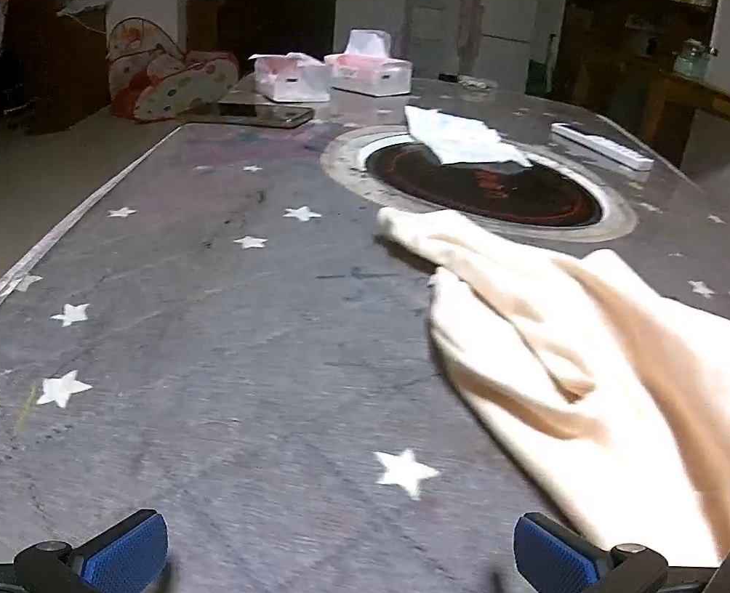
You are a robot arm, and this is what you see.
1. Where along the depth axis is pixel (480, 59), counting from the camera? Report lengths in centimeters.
Its depth is about 418.2 cm.
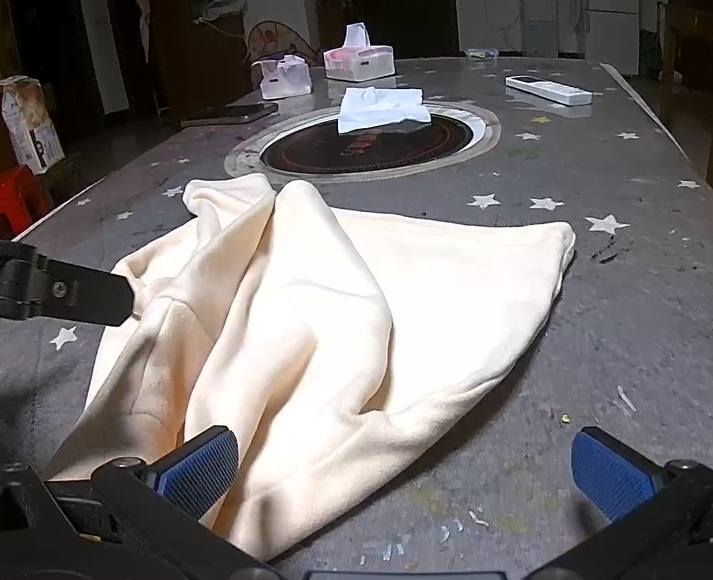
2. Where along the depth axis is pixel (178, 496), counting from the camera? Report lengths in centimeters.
Its depth is about 9.7 cm.
